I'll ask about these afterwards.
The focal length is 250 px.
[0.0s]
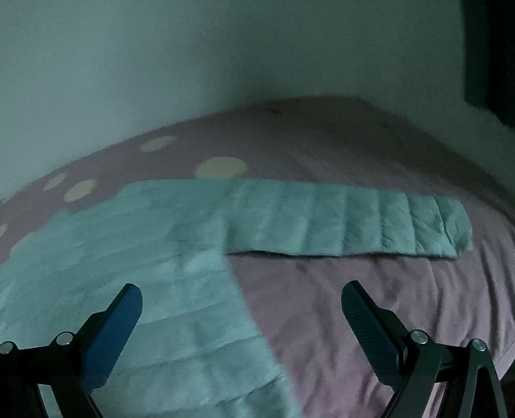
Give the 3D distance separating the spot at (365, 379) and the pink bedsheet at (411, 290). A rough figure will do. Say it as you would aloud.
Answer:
thirteen centimetres
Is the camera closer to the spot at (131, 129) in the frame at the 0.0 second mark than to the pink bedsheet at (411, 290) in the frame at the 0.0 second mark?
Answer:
no
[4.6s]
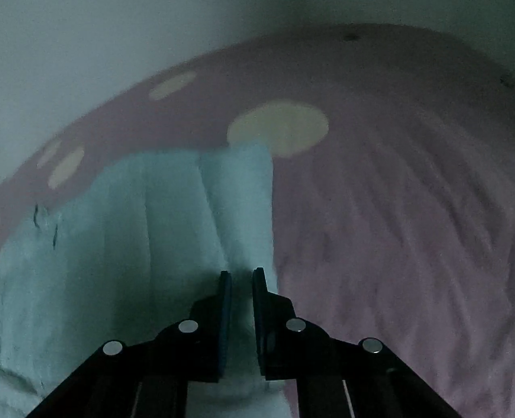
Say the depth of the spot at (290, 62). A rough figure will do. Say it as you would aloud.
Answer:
forty-two centimetres
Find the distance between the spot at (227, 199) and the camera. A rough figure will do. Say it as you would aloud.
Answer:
nineteen centimetres
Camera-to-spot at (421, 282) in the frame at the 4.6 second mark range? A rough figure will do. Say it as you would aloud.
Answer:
fifteen centimetres
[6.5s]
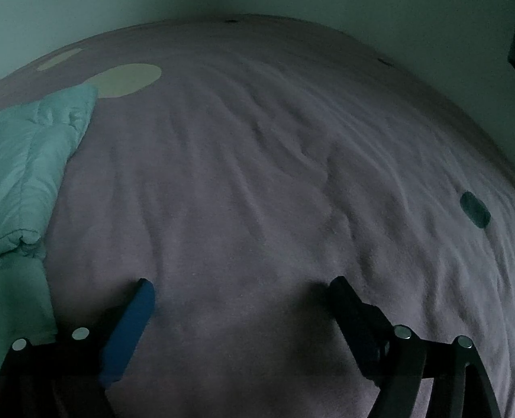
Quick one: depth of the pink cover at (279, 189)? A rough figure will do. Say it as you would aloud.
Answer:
seventeen centimetres
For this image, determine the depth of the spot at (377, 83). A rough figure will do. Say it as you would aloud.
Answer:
thirty-five centimetres
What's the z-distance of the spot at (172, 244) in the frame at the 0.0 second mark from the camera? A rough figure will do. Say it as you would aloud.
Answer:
thirty-seven centimetres
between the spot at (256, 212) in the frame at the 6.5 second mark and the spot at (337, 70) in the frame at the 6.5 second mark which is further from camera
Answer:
the spot at (337, 70) in the frame at the 6.5 second mark
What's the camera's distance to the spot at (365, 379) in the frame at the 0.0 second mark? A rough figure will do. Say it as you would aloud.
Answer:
nineteen centimetres
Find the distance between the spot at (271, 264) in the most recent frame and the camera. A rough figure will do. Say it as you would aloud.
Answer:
thirteen centimetres
